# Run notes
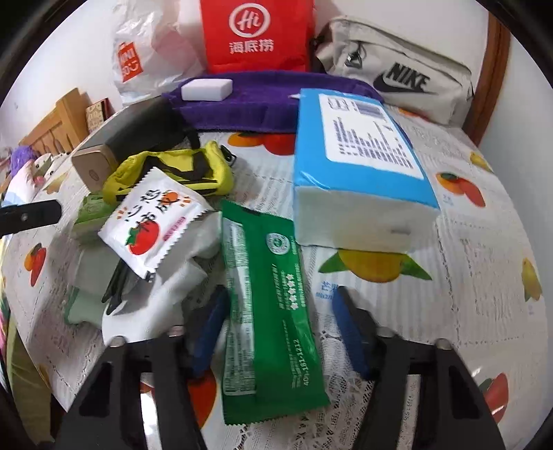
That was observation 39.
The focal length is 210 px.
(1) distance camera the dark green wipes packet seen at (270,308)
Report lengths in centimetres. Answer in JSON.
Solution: {"value_cm": 11.2}
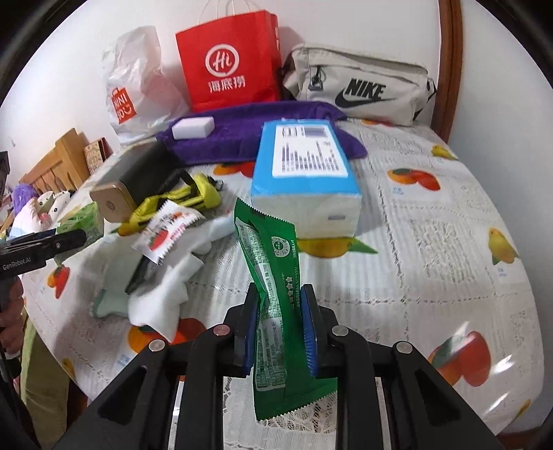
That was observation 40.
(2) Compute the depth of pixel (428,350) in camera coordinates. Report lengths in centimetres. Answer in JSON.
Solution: {"value_cm": 11.7}
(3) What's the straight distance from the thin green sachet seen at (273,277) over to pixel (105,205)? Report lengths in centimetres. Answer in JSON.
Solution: {"value_cm": 27.4}
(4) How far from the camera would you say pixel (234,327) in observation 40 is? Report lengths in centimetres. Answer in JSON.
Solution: {"value_cm": 7.7}
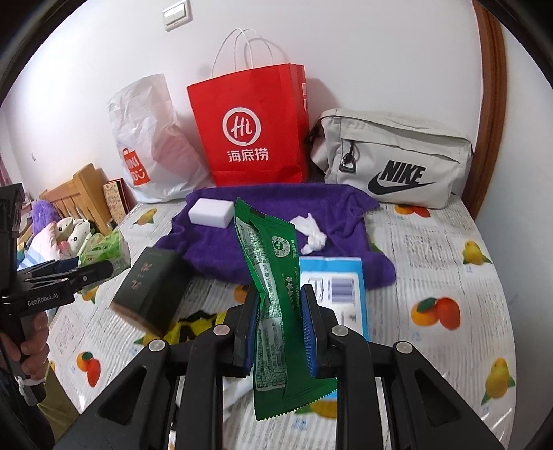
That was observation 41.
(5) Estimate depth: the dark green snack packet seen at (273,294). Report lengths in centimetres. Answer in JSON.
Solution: {"value_cm": 10.2}
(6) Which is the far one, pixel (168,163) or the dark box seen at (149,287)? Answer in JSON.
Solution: {"value": "pixel (168,163)"}
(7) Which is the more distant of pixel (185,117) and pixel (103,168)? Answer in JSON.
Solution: {"value": "pixel (103,168)"}
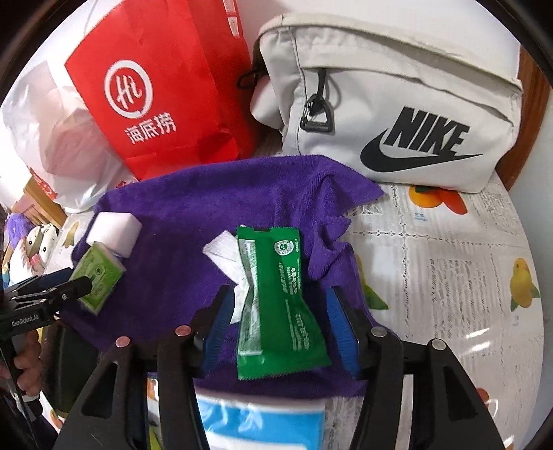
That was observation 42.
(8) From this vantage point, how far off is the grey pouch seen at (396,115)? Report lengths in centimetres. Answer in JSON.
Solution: {"value_cm": 14.6}
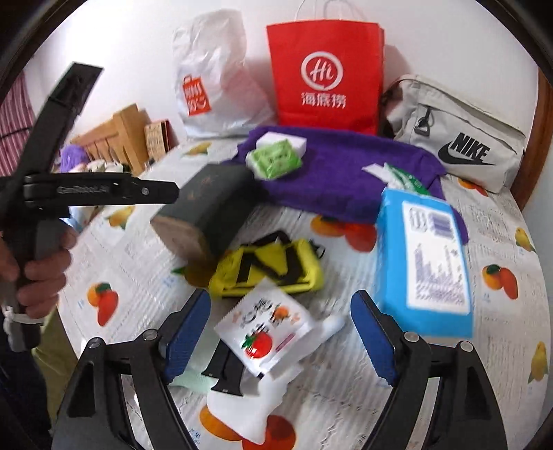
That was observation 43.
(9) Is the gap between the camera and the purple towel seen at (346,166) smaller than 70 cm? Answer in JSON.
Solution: {"value": true}
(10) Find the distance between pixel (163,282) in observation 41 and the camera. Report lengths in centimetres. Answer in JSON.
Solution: {"value_cm": 25.2}
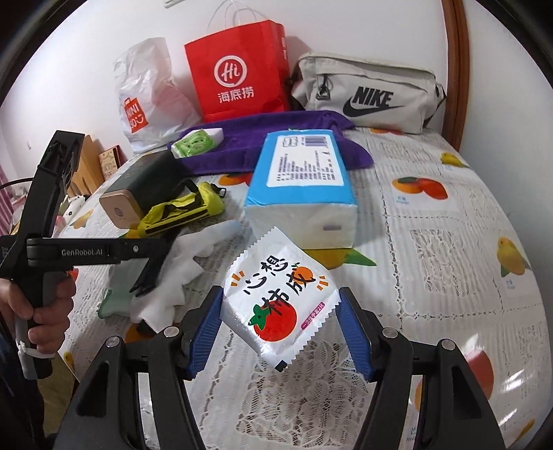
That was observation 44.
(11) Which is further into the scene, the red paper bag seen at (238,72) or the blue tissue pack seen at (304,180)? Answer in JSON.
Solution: {"value": "red paper bag"}
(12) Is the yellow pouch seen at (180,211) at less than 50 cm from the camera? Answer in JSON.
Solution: {"value": true}
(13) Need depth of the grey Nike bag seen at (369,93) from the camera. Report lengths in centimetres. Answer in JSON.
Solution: {"value_cm": 35.2}
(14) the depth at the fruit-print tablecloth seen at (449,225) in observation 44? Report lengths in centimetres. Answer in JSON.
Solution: {"value_cm": 19.0}
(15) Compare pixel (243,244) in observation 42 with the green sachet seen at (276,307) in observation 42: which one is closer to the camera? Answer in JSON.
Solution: {"value": "green sachet seen at (276,307) in observation 42"}
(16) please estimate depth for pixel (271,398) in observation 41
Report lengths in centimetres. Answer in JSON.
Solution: {"value_cm": 7.8}
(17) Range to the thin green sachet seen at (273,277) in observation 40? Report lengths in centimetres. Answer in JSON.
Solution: {"value_cm": 10.3}
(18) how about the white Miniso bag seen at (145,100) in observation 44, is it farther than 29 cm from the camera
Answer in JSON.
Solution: {"value": true}
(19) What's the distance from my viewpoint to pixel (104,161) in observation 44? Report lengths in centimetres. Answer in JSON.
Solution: {"value_cm": 70.9}
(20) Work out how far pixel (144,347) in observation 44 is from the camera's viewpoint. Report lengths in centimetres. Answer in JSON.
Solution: {"value_cm": 6.5}
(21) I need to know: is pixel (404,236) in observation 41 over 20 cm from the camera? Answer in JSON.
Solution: {"value": true}
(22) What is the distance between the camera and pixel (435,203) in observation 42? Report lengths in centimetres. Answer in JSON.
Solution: {"value_cm": 19.5}
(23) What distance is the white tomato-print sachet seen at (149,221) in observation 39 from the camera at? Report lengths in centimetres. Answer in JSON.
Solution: {"value_cm": 10.7}
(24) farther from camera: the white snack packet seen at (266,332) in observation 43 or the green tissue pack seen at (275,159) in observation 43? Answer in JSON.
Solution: {"value": "green tissue pack"}
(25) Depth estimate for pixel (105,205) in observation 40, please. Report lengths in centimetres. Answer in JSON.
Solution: {"value_cm": 21.9}
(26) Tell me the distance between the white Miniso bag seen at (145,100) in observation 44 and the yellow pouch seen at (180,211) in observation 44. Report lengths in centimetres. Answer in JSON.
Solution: {"value_cm": 40.8}
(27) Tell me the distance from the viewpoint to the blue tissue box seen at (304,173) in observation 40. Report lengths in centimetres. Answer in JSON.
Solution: {"value_cm": 17.0}
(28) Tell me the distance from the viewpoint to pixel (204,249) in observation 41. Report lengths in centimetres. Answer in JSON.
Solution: {"value_cm": 35.9}
